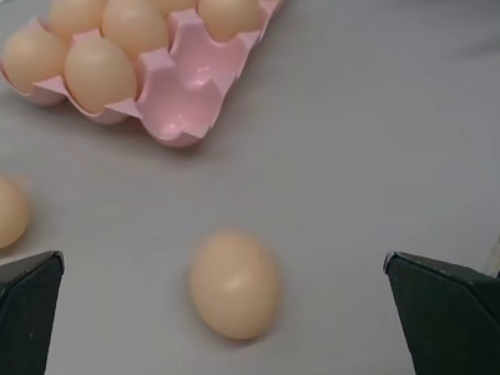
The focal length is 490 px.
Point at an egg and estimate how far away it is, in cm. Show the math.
Location: (235, 275)
Endpoints: (235, 232), (235, 339)
Size in the image = 339 - 232 = 107 px
Physical size: about 4.5 cm
Depth = focal length * physical size / size in the image = 490 * 4.5 / 107 = 20.6 cm
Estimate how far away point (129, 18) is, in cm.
28.1
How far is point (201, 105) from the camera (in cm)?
27.9
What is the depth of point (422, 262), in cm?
9.0
